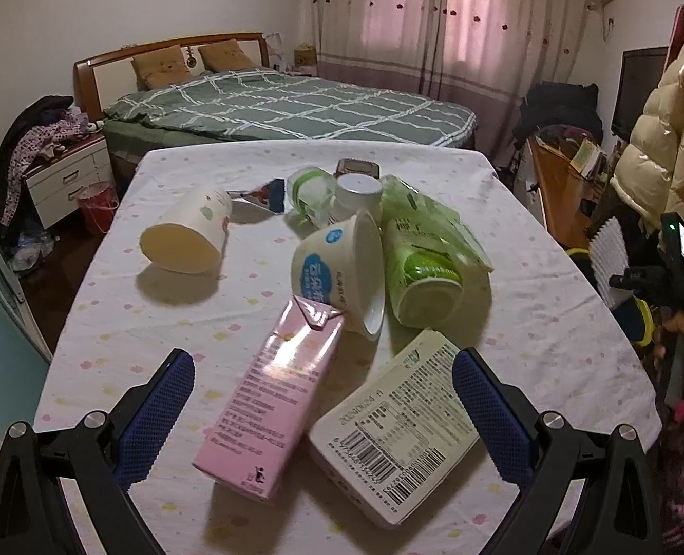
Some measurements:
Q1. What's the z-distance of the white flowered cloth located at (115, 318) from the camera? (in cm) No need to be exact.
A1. Looks like 22cm.

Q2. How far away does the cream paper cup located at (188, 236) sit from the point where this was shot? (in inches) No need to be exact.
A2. About 10in from the camera.

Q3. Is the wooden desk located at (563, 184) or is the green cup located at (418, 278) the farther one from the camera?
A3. It's the wooden desk.

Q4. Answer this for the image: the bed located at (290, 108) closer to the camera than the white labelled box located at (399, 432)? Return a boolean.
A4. False

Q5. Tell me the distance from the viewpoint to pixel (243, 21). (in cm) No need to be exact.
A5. It's 214cm away.

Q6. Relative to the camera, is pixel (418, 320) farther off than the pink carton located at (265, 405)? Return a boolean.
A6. True

